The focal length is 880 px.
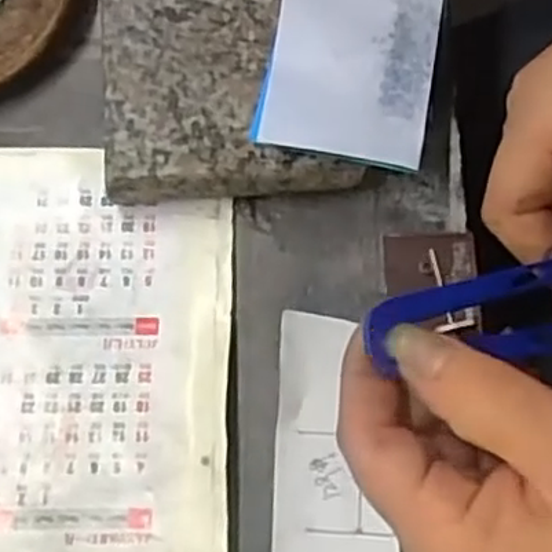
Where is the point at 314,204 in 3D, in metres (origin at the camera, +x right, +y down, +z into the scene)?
(0.016, -0.030, 0.361)

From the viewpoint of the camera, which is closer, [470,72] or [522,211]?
[522,211]

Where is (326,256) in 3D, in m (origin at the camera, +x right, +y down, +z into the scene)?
(0.021, -0.008, 0.360)

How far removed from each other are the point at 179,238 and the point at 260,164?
0.154 ft

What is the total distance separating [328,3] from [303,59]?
29 millimetres

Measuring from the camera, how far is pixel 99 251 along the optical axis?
358 mm

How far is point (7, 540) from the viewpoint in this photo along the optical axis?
338mm

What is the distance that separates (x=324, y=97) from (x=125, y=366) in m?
0.13

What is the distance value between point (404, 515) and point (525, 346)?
0.06 meters

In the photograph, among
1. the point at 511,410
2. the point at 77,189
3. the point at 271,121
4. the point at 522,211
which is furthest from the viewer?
the point at 77,189

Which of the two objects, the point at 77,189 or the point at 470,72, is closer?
the point at 77,189

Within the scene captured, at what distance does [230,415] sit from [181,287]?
5.4 centimetres

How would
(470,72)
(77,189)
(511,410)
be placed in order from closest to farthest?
(511,410), (77,189), (470,72)

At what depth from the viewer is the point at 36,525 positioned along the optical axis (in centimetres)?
33.8

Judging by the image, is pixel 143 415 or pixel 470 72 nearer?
pixel 143 415

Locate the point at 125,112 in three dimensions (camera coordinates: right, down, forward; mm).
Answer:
(-60, -65, 344)

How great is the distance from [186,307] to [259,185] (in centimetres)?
5.7

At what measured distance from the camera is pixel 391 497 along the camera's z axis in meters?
0.24

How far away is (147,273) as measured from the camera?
35.6 cm

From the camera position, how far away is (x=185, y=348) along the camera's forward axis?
1.144 ft

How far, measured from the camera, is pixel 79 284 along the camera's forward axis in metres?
0.36

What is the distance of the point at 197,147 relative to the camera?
341 millimetres

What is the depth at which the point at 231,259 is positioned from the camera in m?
0.36
